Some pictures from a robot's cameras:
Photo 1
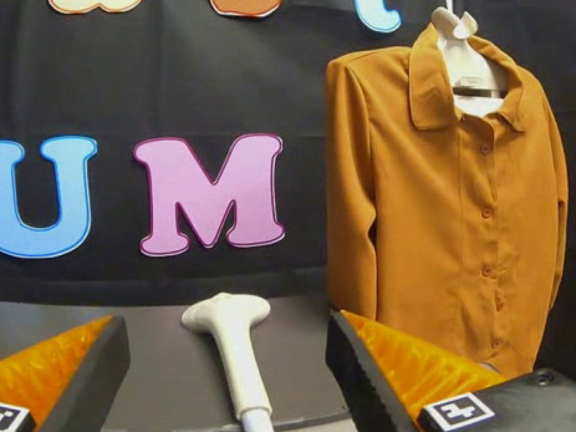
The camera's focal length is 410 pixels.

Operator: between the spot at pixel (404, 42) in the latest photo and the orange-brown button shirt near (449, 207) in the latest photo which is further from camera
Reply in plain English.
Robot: The spot at pixel (404, 42) in the latest photo is the more distant one.
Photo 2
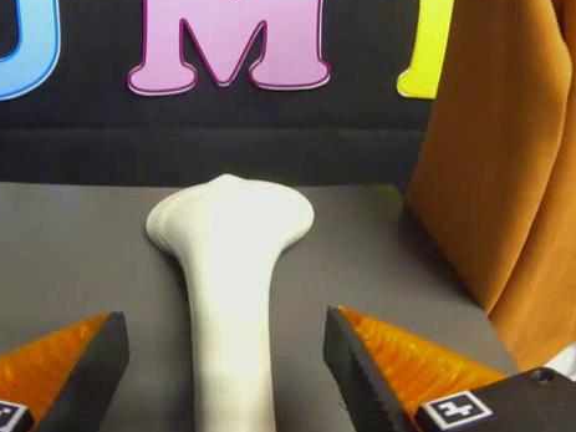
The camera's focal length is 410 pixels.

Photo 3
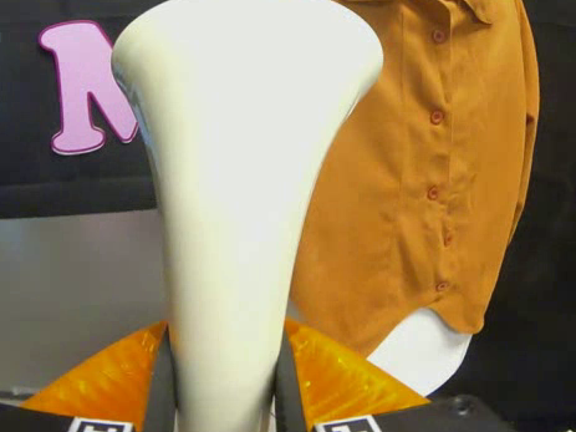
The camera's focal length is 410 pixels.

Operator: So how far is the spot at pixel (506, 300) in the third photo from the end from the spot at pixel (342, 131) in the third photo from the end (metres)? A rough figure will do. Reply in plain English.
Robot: Roughly 0.40 metres.
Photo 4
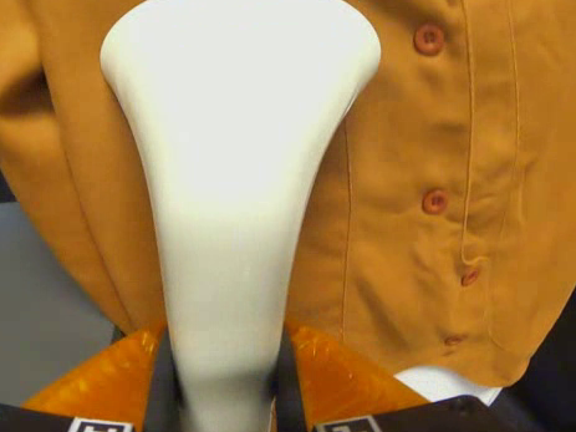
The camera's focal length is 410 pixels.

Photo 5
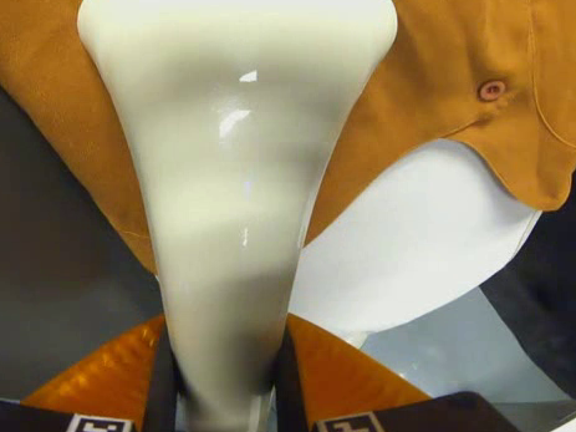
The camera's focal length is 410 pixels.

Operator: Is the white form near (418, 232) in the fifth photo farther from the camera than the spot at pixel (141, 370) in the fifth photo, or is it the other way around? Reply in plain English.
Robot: Farther: the white form near (418, 232) in the fifth photo
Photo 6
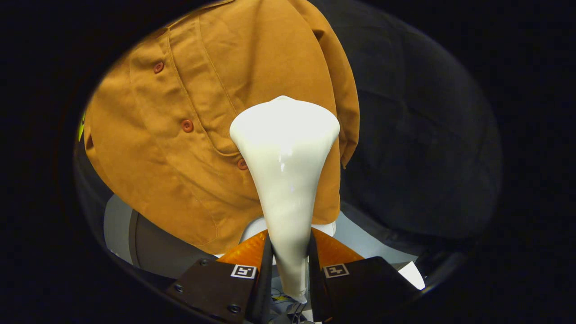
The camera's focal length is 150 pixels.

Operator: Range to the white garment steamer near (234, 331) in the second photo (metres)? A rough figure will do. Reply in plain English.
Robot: Roughly 0.19 metres from the viewpoint.
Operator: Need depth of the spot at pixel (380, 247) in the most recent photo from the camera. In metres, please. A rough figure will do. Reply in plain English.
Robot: Depth: 0.65 metres.
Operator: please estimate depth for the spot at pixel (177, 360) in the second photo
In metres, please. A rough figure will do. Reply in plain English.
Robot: That's 0.22 metres.
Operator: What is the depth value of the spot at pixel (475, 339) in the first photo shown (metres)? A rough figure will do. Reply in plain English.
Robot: Roughly 0.54 metres.
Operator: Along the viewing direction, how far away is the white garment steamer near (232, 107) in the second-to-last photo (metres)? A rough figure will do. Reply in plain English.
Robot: The depth is 0.10 metres.
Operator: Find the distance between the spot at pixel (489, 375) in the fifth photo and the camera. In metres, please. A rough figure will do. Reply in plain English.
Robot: The spot at pixel (489, 375) in the fifth photo sits about 0.82 metres away.
